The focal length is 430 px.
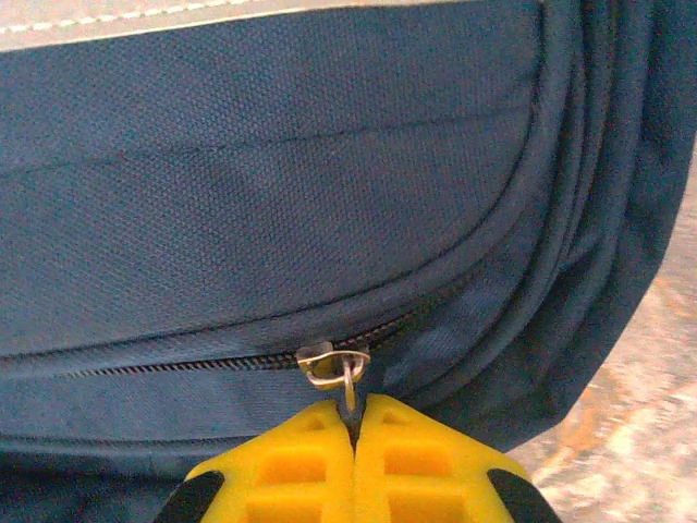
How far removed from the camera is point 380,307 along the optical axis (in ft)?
0.27

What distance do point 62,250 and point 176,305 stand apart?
0.02 metres

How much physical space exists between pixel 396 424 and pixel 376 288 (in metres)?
0.03

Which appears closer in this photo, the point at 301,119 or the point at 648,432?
the point at 301,119

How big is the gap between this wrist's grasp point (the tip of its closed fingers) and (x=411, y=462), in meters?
0.02

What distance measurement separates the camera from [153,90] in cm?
6.8

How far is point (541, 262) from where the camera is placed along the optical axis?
97 mm

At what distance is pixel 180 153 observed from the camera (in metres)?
0.07

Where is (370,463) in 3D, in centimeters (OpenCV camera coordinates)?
(0.3, 3.1, 6.5)

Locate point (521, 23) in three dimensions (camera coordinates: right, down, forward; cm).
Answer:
(3.2, -4.4, 7.8)

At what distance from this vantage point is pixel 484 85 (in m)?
0.08

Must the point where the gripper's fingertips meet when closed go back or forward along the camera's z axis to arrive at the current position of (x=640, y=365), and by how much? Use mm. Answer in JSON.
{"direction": "forward", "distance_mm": 44}

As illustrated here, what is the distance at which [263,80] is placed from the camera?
6.9cm

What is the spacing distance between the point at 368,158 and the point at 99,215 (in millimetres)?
48

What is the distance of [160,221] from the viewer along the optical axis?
0.242 feet

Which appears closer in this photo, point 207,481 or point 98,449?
point 207,481

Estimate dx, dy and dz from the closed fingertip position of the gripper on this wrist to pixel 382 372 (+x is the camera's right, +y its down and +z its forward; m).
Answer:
(0.007, -0.010, 0.006)

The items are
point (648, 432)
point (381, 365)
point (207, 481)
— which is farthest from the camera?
point (648, 432)

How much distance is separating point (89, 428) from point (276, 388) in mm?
54

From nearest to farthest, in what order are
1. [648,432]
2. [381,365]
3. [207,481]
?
1. [207,481]
2. [381,365]
3. [648,432]

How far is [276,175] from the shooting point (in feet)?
0.24

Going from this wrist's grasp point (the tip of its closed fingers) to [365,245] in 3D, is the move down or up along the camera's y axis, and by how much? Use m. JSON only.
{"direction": "up", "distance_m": 0.039}

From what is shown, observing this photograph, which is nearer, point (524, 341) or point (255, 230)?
point (255, 230)

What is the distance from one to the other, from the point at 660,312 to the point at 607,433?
0.04 meters

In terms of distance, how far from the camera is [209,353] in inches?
3.23

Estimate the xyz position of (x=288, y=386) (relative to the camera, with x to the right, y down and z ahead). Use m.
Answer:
(-0.014, 0.029, 0.098)
